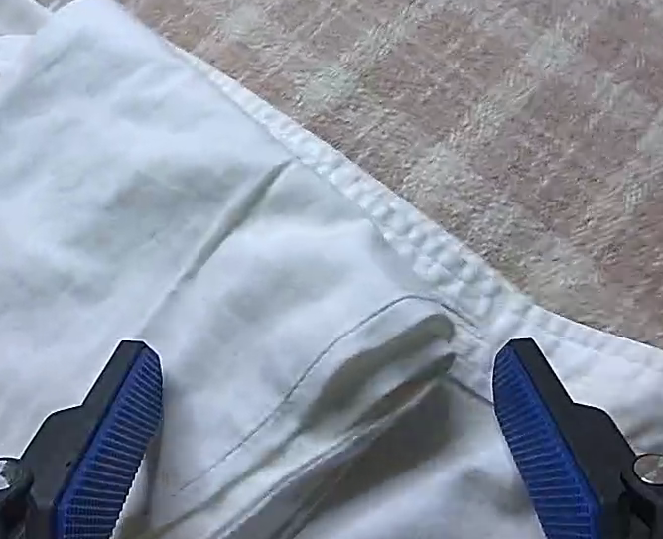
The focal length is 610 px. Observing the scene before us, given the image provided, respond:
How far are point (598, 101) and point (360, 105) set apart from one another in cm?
7.8

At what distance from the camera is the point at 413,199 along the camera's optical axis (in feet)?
0.583

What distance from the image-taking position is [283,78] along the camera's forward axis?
0.199 m

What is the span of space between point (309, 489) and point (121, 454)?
40 mm

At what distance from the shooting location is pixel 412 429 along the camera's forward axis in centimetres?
12.9

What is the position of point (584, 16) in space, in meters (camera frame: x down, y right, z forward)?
(-0.086, 0.089, 0.187)

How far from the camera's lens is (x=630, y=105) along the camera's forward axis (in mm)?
174

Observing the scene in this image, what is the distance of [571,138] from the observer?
0.175 m

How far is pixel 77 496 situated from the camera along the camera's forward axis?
77mm

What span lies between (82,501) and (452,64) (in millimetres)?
168

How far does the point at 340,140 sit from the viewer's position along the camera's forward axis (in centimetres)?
18.8

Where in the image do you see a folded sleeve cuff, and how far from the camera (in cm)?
(398,359), 12.4 cm

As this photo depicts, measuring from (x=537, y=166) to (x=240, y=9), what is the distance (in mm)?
123

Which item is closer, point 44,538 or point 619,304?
point 44,538

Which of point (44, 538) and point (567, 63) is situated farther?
point (567, 63)

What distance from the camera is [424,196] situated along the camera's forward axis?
0.177m

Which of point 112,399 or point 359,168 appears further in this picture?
point 359,168

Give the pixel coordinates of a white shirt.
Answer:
(61, 230)

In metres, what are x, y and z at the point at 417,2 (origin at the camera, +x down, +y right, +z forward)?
(-0.093, 0.031, 0.200)
